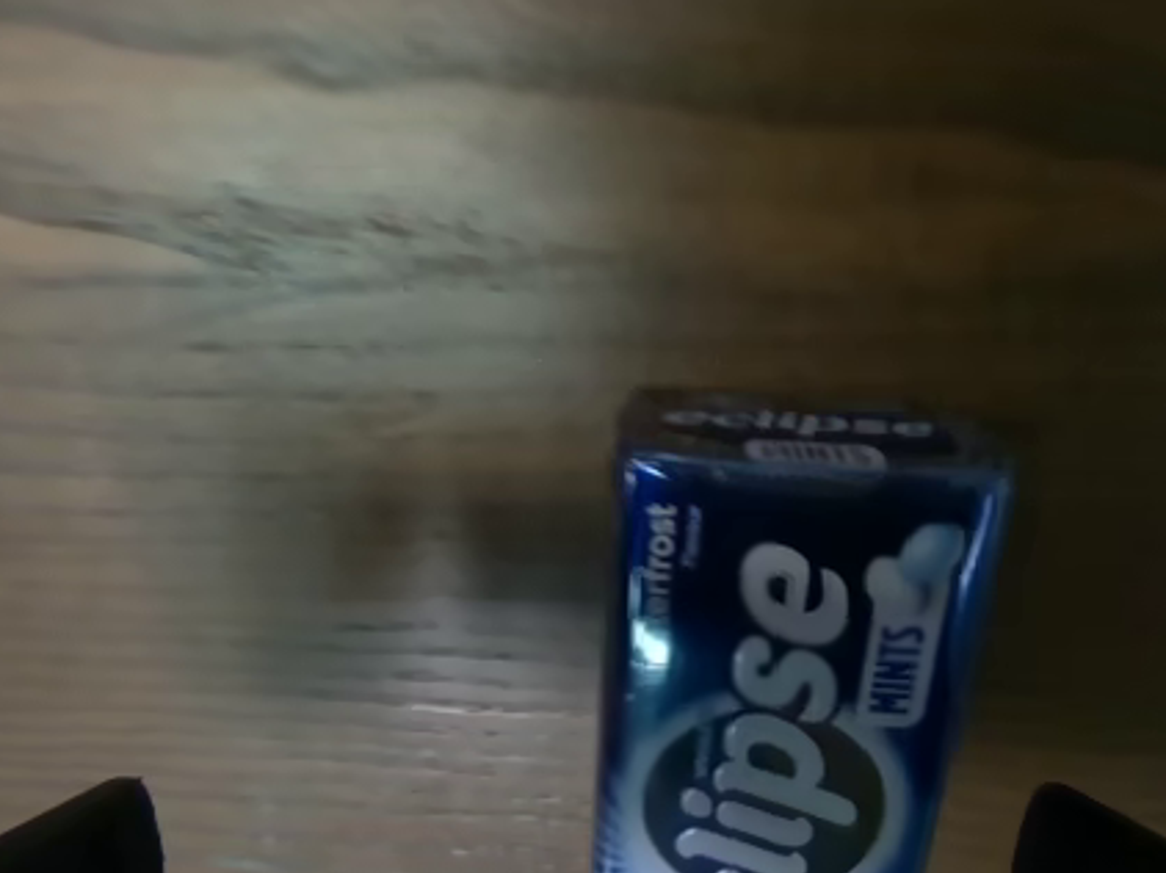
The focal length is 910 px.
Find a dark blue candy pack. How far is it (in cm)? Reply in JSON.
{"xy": [810, 526], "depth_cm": 8.6}
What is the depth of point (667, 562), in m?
0.088
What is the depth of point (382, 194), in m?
0.102
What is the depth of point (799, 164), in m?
0.098
